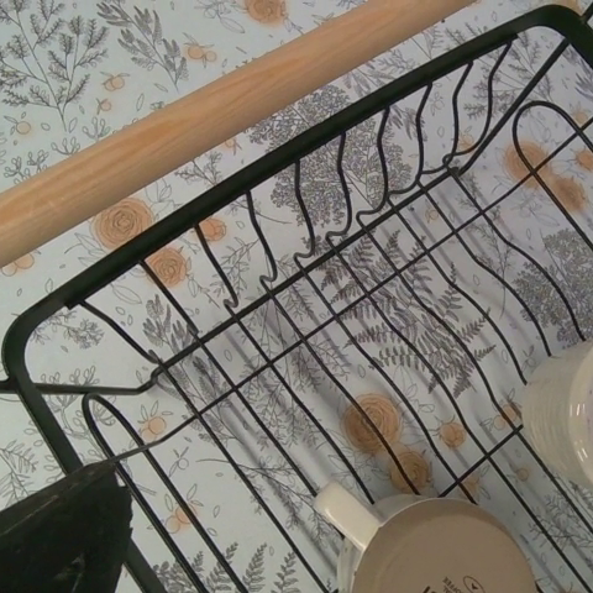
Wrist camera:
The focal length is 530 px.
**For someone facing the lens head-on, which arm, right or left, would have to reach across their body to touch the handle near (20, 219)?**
Left.

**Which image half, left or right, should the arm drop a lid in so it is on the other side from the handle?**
Right.

